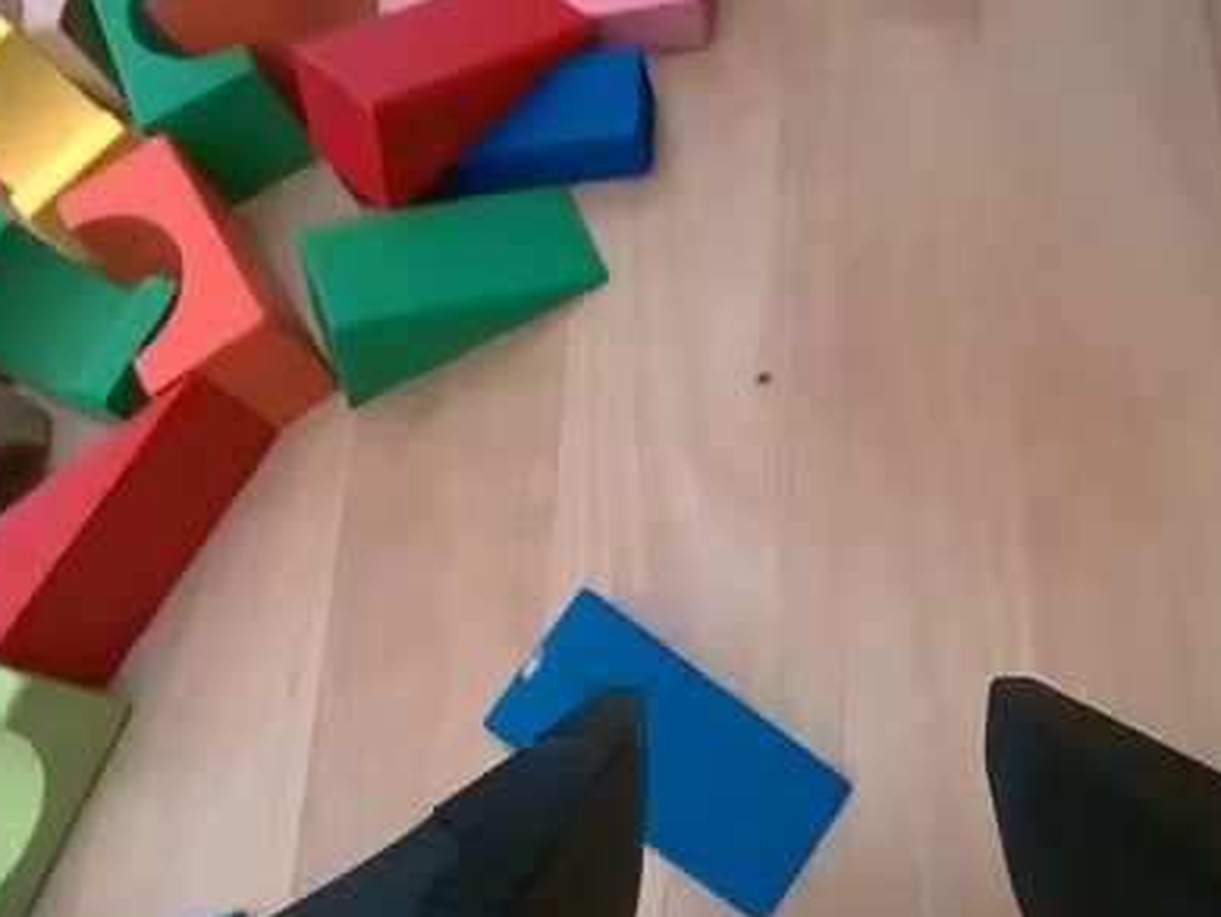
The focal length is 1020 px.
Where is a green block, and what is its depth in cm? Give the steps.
Pixel: (434, 277)
Edges: (321, 321), (573, 201)
Span in pixels = sqrt((573 - 321)^2 + (321 - 201)^2) = 279 px
Actual span: about 6.2 cm
Depth = focal length * actual span / span in pixels = 1020 * 6.2 / 279 = 22.7 cm
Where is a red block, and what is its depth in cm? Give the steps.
Pixel: (64, 576)
Edges: (1, 659), (197, 379)
Span in pixels = sqrt((197 - 1)^2 + (659 - 379)^2) = 342 px
Actual span: about 6.4 cm
Depth = focal length * actual span / span in pixels = 1020 * 6.4 / 342 = 19.1 cm
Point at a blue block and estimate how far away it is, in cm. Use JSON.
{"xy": [748, 799], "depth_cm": 17.8}
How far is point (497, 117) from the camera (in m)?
0.224
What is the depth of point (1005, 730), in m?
0.097
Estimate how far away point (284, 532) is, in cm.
21.8
